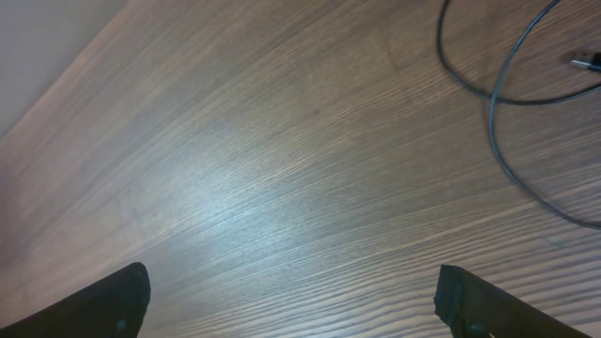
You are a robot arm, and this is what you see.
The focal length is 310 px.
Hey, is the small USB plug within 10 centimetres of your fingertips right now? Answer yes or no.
no

